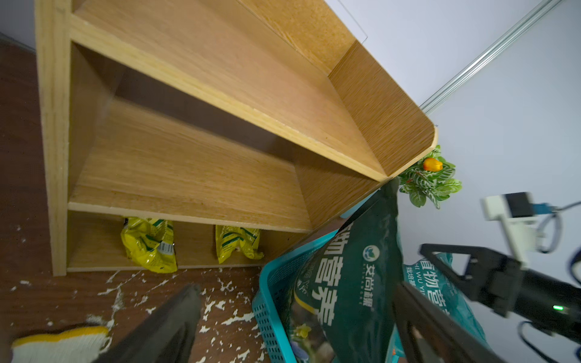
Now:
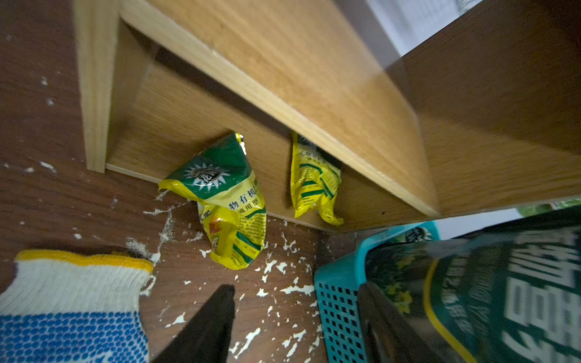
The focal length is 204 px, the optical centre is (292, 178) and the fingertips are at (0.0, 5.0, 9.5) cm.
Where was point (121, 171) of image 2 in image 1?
[78, 270]
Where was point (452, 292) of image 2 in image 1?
[300, 279]
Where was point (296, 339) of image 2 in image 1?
[241, 359]
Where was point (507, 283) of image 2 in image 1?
[320, 262]
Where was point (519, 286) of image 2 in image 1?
[324, 262]
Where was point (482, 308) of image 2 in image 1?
[307, 281]
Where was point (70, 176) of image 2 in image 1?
[42, 284]
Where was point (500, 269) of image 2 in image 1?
[321, 255]
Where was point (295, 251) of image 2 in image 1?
[232, 289]
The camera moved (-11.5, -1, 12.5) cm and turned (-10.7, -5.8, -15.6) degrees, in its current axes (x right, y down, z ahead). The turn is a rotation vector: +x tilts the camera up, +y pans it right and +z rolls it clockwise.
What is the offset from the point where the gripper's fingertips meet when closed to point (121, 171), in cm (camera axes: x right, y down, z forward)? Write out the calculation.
In image 1: (78, 270)
Lens distortion: small
Corrected for the turn = (78, 270) rotated by (10.7, 5.8, 15.6) degrees = (114, 172)
Parallax in x = 114 - 121 = -7 px, too small to triangulate
Depth by eye ≈ 17.6 cm
Right of the camera = (x - centre x) × depth / focal length = (121 - 292) × 17.6 / 204 = -14.8 cm
Down from the camera = (y - centre y) × depth / focal length = (171 - 178) × 17.6 / 204 = -0.6 cm
From the fingertips = (right, down, depth) - fingertips = (-14.8, -0.6, 17.6) - (0.0, 5.0, 9.5) = (-14.8, -5.6, 8.1) cm
Between the fingers? no
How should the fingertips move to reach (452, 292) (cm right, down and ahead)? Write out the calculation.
In image 1: (300, 279)
Lens distortion: small
Corrected for the turn = (300, 279) rotated by (10.7, 5.8, 15.6) degrees = (299, 237)
Parallax in x = 299 - 452 = -153 px
Pixels from centre = 299 - 292 = 7 px
Depth = (focal length × move right - pixels from centre × move ahead) / parallax = (204 × (-11.5) - 7 × 12.5) / (-153) = (-2346 - 87.5) / (-153) = -2433.5 / (-153) = 15.9 cm
Right of the camera ≈ 12.6 cm
Down from the camera ≈ 8.4 cm
From the fingertips = (right, down, depth) - fingertips = (12.6, 8.4, 15.9) - (0.0, 5.0, 9.5) = (12.6, 3.4, 6.4) cm
Between the fingers? no
